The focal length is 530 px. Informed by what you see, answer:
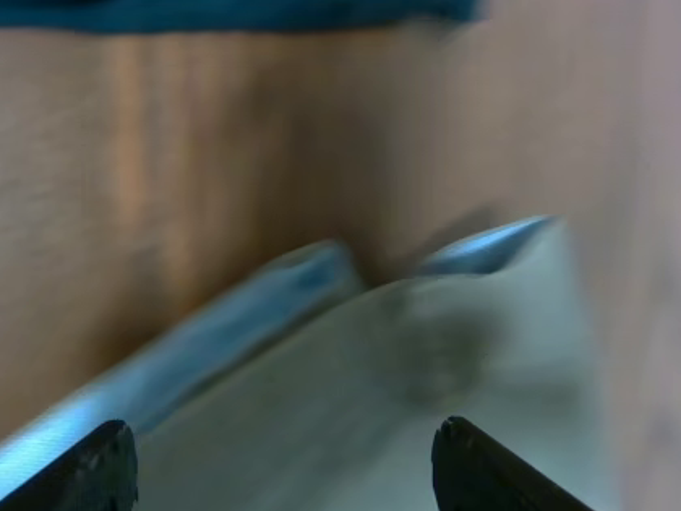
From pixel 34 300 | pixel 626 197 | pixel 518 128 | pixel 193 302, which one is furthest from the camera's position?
pixel 626 197

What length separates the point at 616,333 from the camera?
0.871 ft

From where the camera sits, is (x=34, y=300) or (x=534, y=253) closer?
(x=34, y=300)

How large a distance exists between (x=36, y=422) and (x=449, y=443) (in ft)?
0.328

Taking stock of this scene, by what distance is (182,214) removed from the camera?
0.139 m

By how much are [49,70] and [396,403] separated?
0.149 m

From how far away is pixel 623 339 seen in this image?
269 mm

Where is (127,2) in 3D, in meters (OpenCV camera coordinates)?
(-0.050, -0.059, 0.119)

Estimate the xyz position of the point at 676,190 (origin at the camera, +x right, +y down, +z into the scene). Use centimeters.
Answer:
(16.7, -3.2, 28.1)

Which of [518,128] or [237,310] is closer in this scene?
[237,310]

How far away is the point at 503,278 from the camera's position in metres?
0.215

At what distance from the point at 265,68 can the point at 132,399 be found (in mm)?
98

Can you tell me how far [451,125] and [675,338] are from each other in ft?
0.644

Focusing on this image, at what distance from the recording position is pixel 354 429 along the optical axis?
18.0 centimetres

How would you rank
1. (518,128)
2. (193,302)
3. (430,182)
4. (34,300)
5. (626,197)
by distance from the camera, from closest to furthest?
(34,300)
(193,302)
(430,182)
(518,128)
(626,197)

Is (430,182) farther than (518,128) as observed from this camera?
No

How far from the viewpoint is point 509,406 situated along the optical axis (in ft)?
0.743

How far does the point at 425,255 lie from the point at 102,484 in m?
0.137

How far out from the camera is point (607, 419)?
0.270 metres

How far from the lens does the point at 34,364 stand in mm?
122

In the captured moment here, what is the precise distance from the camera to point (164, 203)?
136mm

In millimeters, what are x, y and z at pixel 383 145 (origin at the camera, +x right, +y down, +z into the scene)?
(13, -36, 175)

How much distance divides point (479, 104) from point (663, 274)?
156 mm
